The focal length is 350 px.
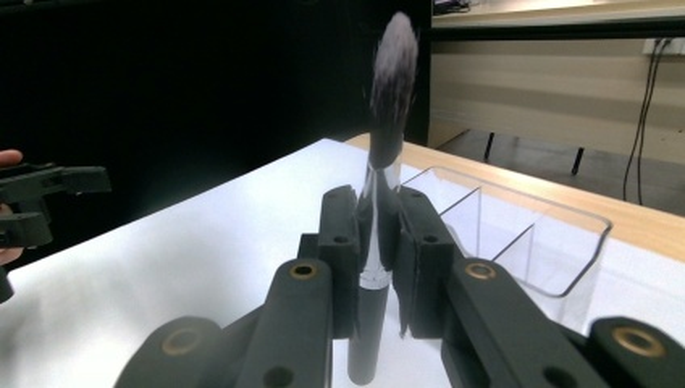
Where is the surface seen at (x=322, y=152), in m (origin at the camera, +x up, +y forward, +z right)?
(0.069, 0.597, -0.033)

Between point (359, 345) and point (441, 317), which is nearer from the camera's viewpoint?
point (441, 317)

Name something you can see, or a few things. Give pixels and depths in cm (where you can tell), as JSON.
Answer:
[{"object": "brush", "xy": [377, 201]}, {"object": "organizer", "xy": [525, 243], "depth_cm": 23.1}, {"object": "bristles", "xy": [395, 55], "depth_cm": 7.0}]

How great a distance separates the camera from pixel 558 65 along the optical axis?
1.245 meters

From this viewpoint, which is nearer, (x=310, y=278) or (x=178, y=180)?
(x=310, y=278)

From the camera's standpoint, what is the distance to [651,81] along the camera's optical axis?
1.075 m

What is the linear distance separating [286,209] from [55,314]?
0.264 meters

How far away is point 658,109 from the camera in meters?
1.101

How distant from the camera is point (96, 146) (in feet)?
2.357

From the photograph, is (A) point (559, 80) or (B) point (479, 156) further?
(B) point (479, 156)

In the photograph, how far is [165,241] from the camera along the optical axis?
44.0cm

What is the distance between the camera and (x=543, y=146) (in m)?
1.880

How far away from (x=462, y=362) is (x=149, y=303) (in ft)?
1.192

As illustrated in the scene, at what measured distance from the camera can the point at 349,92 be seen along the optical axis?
3.751 feet

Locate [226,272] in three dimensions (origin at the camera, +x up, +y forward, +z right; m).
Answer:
(-0.083, 0.370, -0.121)

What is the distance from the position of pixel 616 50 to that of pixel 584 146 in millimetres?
342

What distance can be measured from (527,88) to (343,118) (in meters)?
0.766

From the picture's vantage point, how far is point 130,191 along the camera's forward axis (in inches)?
30.67
